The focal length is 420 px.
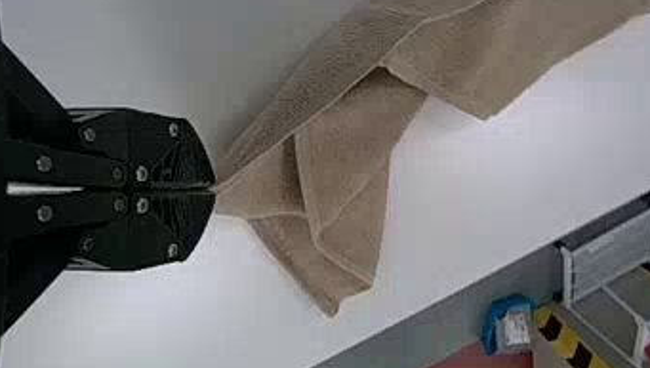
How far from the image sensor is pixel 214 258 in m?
0.375

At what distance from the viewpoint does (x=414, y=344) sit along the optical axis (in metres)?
1.895

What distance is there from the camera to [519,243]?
1.609 feet

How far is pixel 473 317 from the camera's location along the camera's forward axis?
76.36 inches

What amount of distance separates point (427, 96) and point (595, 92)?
207 mm

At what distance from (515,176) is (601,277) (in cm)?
200.1

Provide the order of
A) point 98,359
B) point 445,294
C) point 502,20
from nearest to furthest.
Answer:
point 502,20 < point 98,359 < point 445,294

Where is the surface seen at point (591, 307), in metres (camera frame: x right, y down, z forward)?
(1.344, 0.625, 1.978)

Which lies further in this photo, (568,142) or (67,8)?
(568,142)

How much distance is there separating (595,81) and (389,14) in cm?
26.5

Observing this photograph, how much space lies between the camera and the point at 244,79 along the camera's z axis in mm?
306

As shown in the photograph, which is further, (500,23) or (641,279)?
(641,279)

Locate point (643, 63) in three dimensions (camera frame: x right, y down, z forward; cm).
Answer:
(33.8, -12.8, 41.5)

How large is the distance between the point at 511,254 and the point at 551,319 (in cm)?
188.0

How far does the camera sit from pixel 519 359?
2270 mm

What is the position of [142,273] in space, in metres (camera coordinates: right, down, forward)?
(-0.155, 0.076, 0.361)

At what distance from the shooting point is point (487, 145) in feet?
1.327

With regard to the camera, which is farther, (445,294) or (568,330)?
(568,330)

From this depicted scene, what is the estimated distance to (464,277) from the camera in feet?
1.601

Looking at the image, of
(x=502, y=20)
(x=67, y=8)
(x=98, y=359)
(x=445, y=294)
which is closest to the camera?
(x=67, y=8)

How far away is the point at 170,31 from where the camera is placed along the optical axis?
28.0cm

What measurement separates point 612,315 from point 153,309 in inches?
88.38

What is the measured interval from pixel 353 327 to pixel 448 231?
154 mm
